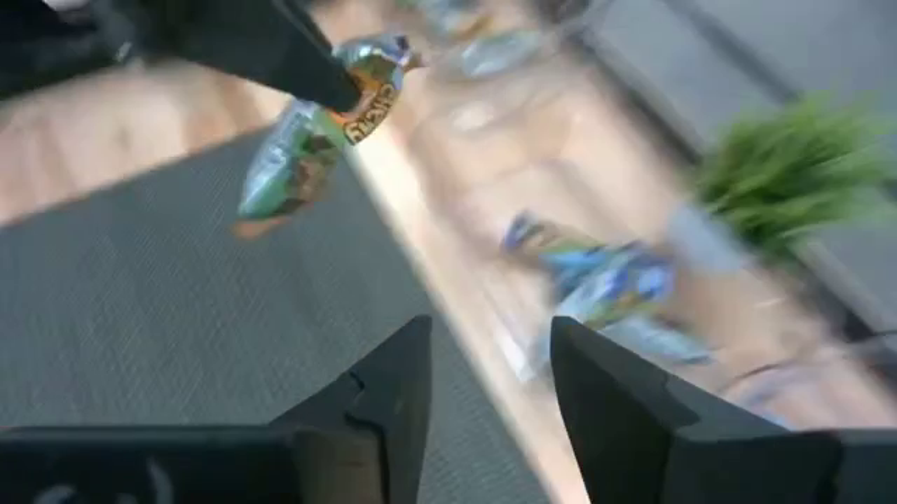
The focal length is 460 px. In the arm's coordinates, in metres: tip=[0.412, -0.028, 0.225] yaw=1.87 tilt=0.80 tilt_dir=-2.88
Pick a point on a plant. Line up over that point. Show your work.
Plant: at (792, 170)
Going straight down, the gripper lands at: (453, 424)
Error right in the image ≈ 0.206 m
Error up in the image ≈ 0.137 m
Image right, in the arm's axes = (cos(yaw), sin(yaw)) = (cos(1.87), sin(1.87)) = (-0.295, 0.956)
Image up, in the arm's axes = (-sin(yaw), cos(yaw)) = (-0.956, -0.295)
Move = error right * image right + error up * image up = 0.206 * (-0.295, 0.956) + 0.137 * (-0.956, -0.295) = (-0.192, 0.157) m
Target = tip + move = (0.412, -0.028) + (-0.192, 0.157) = (0.220, 0.129) m
Length of the move = sqrt((-0.192)^2 + 0.157^2) = 0.248 m
Lined up before the move (within 0.02 m)? 0.248 >= 0.02, so no
